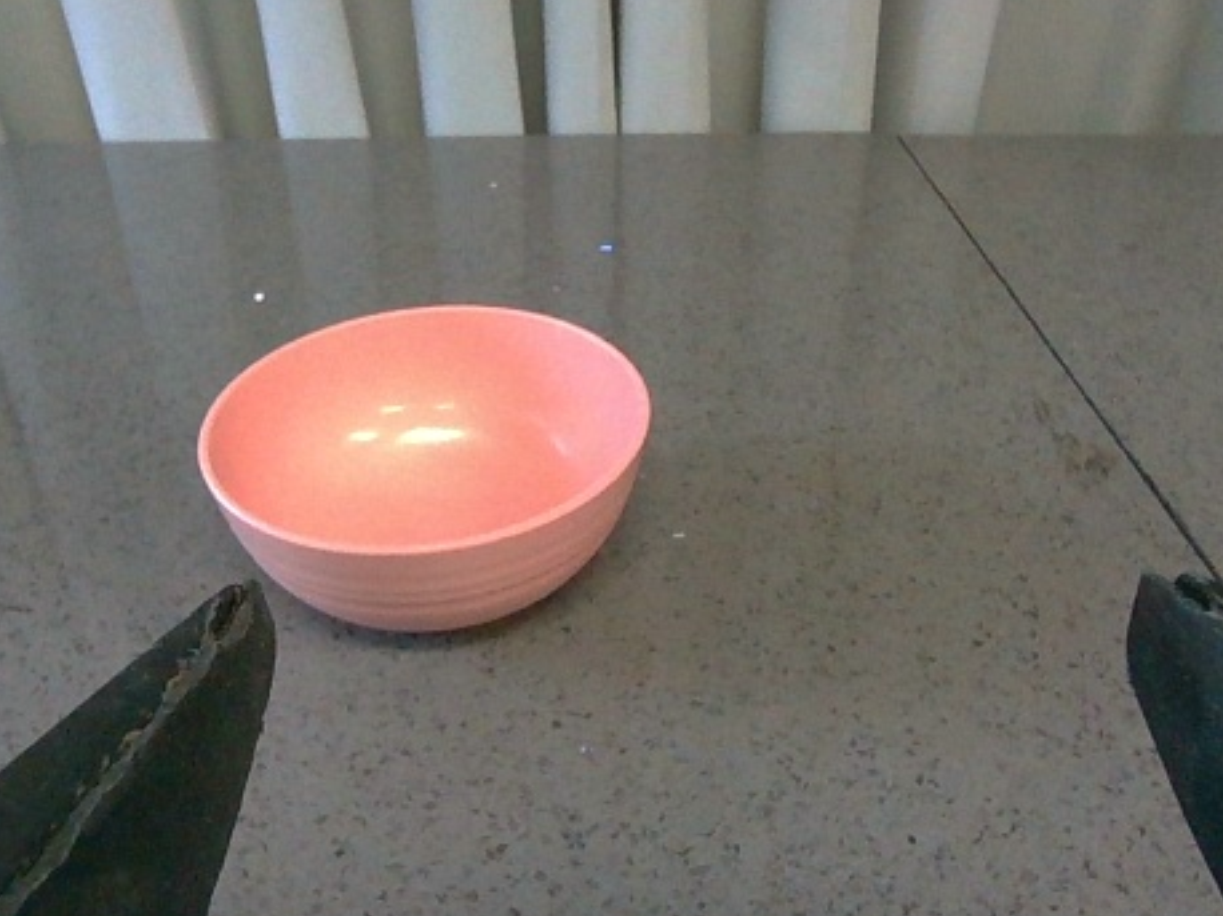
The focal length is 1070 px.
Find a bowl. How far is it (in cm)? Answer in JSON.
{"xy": [428, 463], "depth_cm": 38.8}
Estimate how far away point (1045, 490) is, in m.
0.377
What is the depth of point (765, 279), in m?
0.529
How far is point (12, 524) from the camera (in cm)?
36.8
